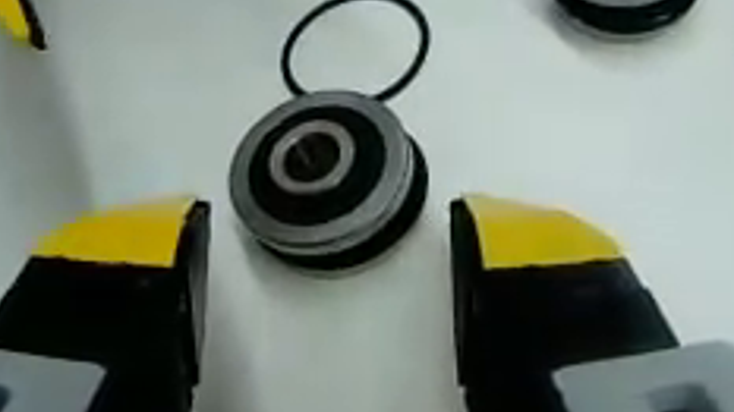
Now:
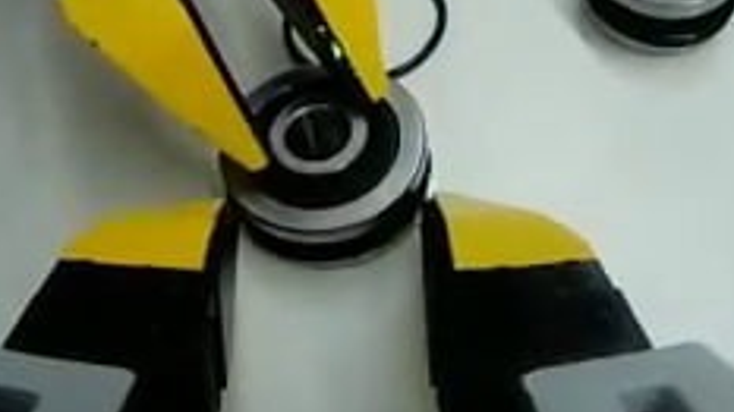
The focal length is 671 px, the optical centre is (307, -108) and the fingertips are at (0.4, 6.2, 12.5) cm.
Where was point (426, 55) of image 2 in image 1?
[413, 74]
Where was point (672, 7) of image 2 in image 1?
out of view
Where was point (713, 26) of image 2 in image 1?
[682, 6]
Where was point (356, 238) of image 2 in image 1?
[353, 247]
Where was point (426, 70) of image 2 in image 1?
[413, 88]
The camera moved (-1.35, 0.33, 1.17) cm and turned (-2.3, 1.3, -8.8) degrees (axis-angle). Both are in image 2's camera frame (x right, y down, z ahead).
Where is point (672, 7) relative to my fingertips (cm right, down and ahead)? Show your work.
Same point in image 1: out of view, so can't triangulate
Depth ≈ 13.5 cm
Right of the camera ≈ 8.3 cm
Down from the camera ≈ 2.6 cm
Offset = (right, down, depth) − fingertips = (8.3, 2.6, 13.5) − (0.4, 6.2, 12.5) = (7.9, -3.6, 1.0) cm
Between the fingers? no
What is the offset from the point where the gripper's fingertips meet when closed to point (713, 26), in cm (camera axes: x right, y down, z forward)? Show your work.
Same point in image 1: (682, 6)
Lens distortion: too large to triangulate
Depth ≈ 13.7 cm
Right of the camera ≈ 9.7 cm
Down from the camera ≈ 3.2 cm
Offset = (right, down, depth) − fingertips = (9.7, 3.2, 13.7) − (0.4, 6.2, 12.5) = (9.3, -3.0, 1.2) cm
Between the fingers? no
